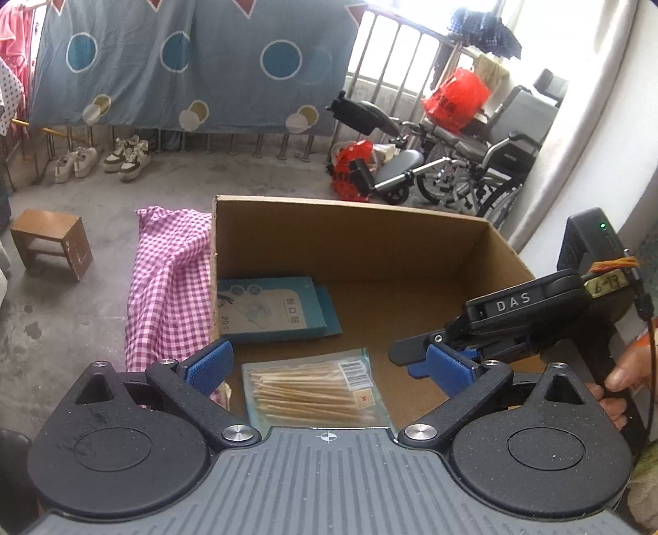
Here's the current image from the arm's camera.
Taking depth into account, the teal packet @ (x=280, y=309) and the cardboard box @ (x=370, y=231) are 0.132 metres apart.
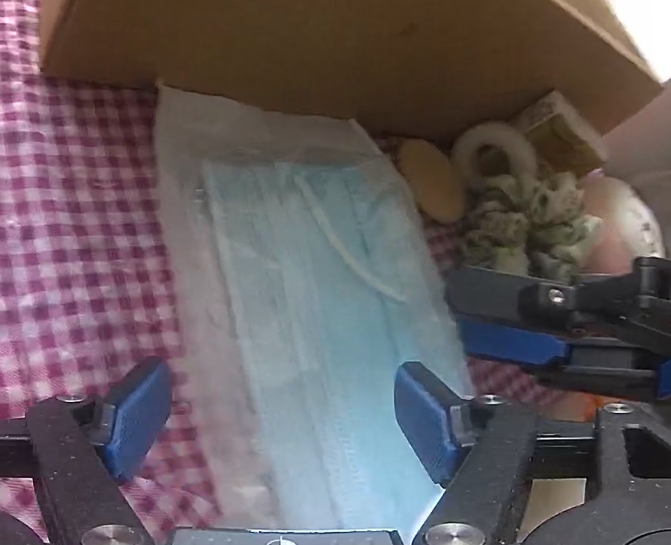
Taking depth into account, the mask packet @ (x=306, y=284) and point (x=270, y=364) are 0.037 metres apart.
